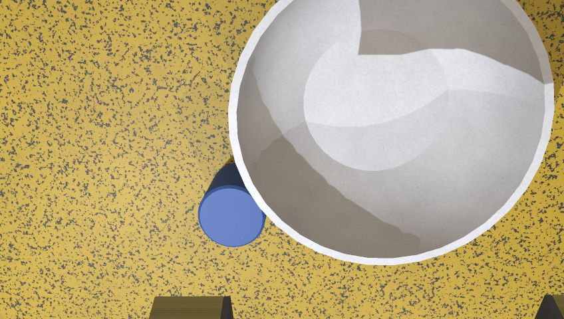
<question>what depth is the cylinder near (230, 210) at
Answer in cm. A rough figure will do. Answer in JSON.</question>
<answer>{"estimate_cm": 19}</answer>
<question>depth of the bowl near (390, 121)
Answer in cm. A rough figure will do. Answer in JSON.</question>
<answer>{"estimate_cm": 21}</answer>
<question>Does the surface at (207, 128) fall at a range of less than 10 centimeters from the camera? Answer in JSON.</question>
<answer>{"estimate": false}</answer>
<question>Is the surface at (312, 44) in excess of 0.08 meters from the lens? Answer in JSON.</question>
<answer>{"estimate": true}</answer>
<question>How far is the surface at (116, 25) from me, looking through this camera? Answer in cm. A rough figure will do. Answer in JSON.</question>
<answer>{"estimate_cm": 20}</answer>
